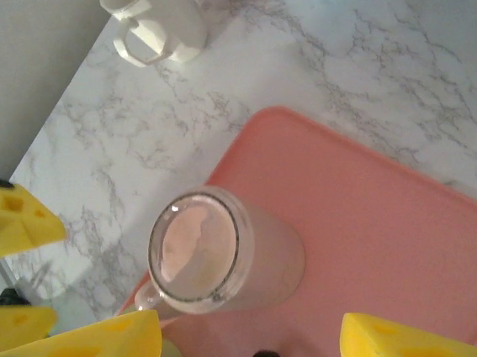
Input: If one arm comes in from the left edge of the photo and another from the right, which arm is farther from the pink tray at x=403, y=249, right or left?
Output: left
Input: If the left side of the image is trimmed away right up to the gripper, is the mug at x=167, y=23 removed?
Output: yes
